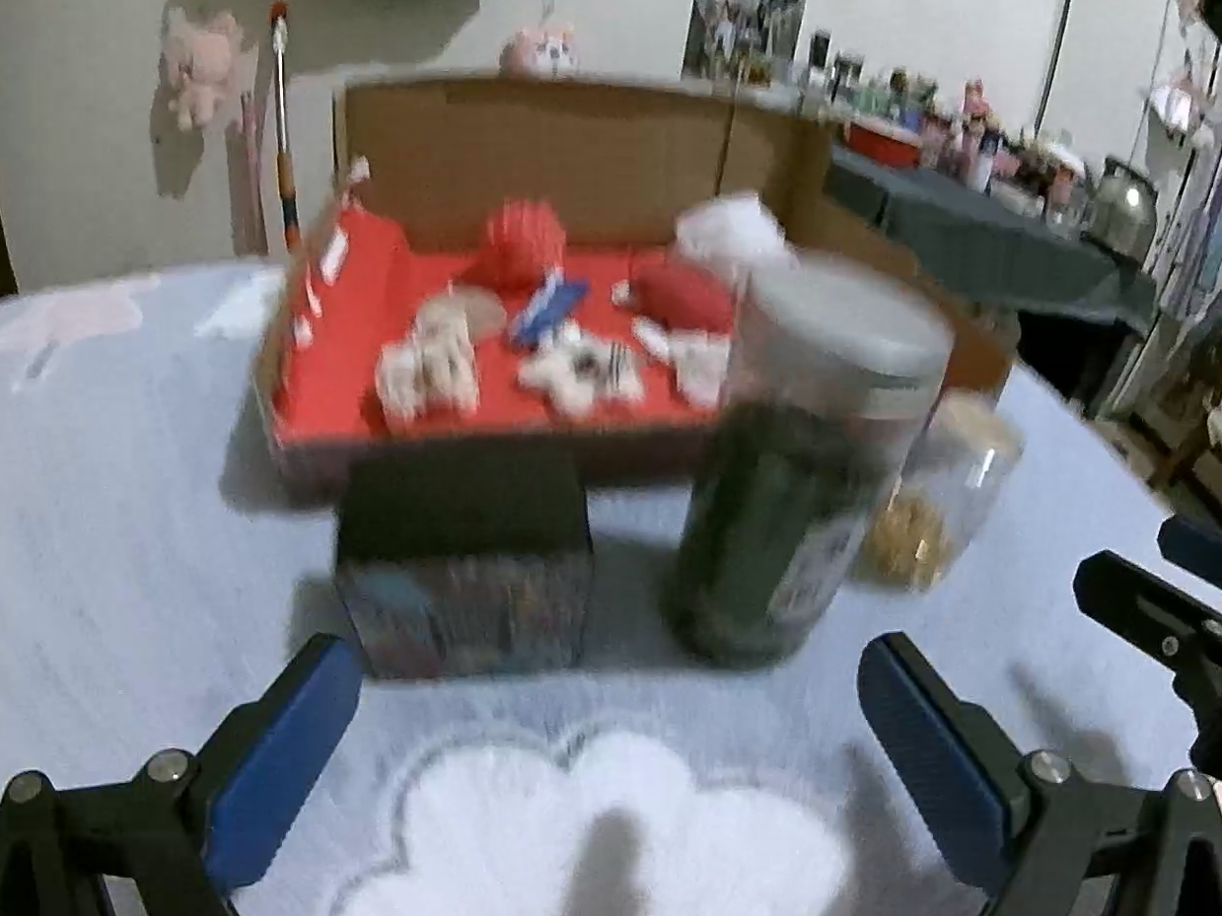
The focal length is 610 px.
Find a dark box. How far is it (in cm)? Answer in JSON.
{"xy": [466, 553], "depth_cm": 13.3}
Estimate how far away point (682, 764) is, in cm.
15.8
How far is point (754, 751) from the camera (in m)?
0.163
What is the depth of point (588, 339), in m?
0.289
